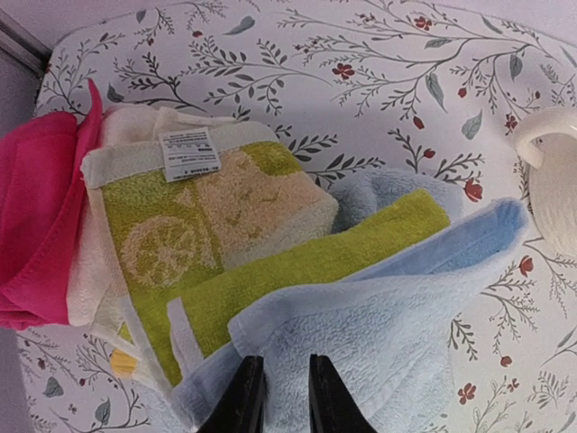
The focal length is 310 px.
### Estimate the camera's range to the label. I need it in inches. Digits only.
6

### Where is the label vertically relative to where my hand is pointing, in the wrist camera image? I need it in inches.
up 2

### Would the tool's pointing direction hit within 0.45 inches of the green towel at (327, 259)?
no

### Checking: how far is the blue towel at (380, 322) from my camera right now? I need it in inches. Digits only.
4

### What left-right shift would put the TCP in line with the label? I need it in inches.
left 2

### Does the ray from the fingers go within 0.55 inches of the blue towel at (380, 322)?
no

